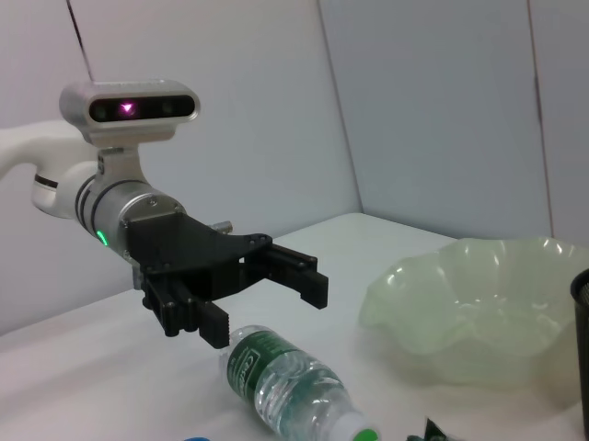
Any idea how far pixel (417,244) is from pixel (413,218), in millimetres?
96 mm
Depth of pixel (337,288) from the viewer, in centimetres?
68.0 cm
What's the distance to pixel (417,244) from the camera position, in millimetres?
762 mm
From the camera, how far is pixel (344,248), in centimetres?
81.1 cm
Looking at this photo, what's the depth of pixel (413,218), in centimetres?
84.9 cm
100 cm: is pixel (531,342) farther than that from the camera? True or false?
false
